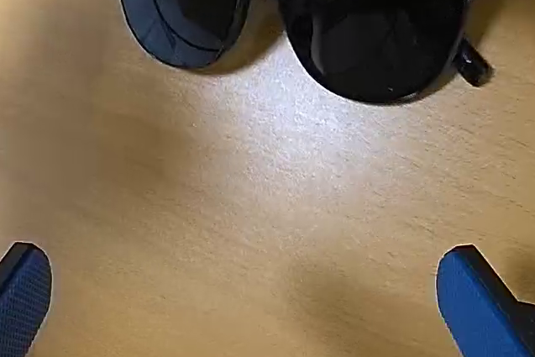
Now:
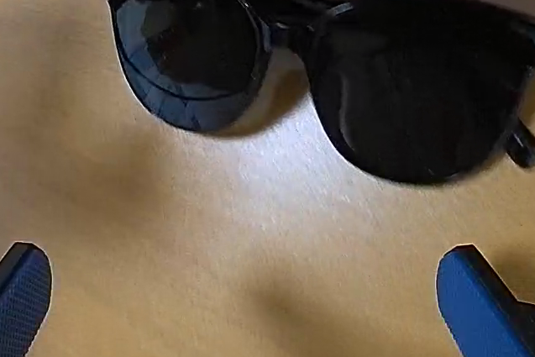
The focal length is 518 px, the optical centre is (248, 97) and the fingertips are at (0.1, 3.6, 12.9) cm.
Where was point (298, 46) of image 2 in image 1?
out of view
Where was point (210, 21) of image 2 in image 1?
out of view
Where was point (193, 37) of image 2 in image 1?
out of view
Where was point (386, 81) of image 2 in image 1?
[348, 12]
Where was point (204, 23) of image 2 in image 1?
out of view
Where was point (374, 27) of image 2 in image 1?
out of view
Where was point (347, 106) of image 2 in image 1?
[317, 37]
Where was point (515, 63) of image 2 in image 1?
out of view
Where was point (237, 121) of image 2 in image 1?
[225, 57]
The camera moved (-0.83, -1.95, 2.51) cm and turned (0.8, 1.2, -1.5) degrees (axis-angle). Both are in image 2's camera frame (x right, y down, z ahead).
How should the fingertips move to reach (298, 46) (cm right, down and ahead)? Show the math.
Match in image 1: out of view, so can't triangulate
Depth ≈ 15.6 cm
Right of the camera = (x - centre x) · depth / focal length = (298 - 248) · 15.6 / 518 = 1.5 cm
Down from the camera = (y - centre y) · depth / focal length = (46 - 97) · 15.6 / 518 = -1.5 cm
Offset = (right, down, depth) - fingertips = (1.5, -1.5, 15.6) - (0.1, 3.6, 12.9) = (1.4, -5.1, 2.7) cm
Between the fingers? no
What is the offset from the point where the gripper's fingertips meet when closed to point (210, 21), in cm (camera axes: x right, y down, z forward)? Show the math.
Match in image 1: out of view, so can't triangulate
Depth ≈ 15.9 cm
Right of the camera = (x - centre x) · depth / focal length = (210 - 248) · 15.9 / 518 = -1.2 cm
Down from the camera = (y - centre y) · depth / focal length = (21 - 97) · 15.9 / 518 = -2.3 cm
Offset = (right, down, depth) - fingertips = (-1.2, -2.3, 15.9) - (0.1, 3.6, 12.9) = (-1.3, -5.9, 3.0) cm
Between the fingers? no
